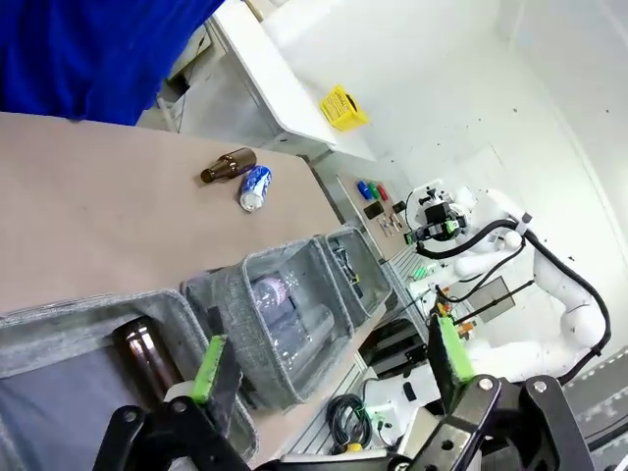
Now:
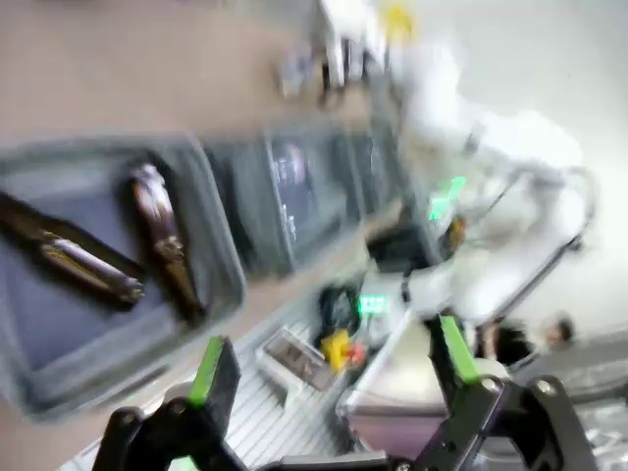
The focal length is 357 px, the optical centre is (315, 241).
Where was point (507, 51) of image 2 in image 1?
[452, 127]
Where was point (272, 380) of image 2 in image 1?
out of view
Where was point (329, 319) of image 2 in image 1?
[339, 435]
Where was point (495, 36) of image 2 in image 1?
[437, 116]
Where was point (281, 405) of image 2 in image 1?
out of view
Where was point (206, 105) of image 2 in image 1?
[182, 253]
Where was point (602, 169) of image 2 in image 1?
[569, 209]
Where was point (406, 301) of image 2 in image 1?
[411, 401]
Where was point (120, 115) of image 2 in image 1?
[100, 274]
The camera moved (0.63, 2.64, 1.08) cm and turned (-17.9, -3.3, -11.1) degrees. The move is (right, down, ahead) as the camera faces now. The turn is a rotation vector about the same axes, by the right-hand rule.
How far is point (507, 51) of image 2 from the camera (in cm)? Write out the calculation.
Match in image 1: (452, 127)
Lens distortion: too large to triangulate
Depth by eye ≈ 248.5 cm
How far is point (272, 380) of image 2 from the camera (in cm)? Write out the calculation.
Match in image 1: out of view, so can't triangulate
Depth by eye ≈ 70.7 cm
